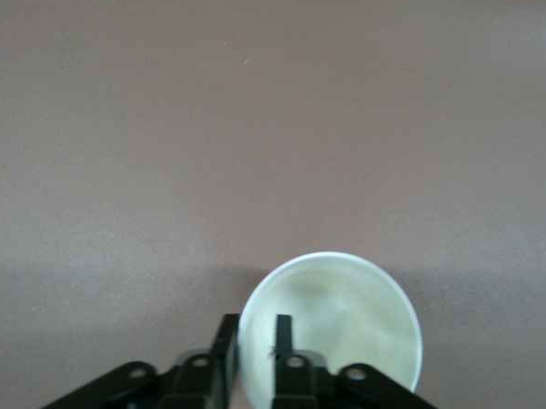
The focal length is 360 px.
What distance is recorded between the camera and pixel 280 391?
9.7 centimetres

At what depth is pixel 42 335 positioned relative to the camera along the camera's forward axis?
0.219m

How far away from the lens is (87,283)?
226 mm

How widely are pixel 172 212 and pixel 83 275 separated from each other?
6.8 cm

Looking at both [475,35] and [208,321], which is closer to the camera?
[208,321]

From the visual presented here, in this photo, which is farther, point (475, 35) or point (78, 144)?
point (475, 35)

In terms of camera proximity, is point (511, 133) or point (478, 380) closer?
point (478, 380)

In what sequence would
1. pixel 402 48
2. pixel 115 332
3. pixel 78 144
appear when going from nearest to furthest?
pixel 115 332
pixel 78 144
pixel 402 48

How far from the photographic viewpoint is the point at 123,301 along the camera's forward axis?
225mm

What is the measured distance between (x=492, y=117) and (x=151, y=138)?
0.246m

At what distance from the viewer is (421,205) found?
245 mm

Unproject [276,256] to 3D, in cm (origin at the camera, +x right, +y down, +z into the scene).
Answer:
(0.2, 3.4, 23.4)

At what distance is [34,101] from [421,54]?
0.920 ft

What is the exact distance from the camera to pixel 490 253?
239 millimetres

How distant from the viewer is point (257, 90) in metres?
0.258

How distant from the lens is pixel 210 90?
256 mm

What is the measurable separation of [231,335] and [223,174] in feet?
0.416

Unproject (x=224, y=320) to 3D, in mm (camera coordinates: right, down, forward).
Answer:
(-21, 50, 154)

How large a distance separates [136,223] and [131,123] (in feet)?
0.232

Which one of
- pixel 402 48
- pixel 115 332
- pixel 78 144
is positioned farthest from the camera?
pixel 402 48

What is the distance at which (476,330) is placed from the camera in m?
0.228

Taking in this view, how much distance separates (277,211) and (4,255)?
17.7cm

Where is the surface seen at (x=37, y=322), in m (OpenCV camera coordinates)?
(-0.146, 0.073, 0.220)
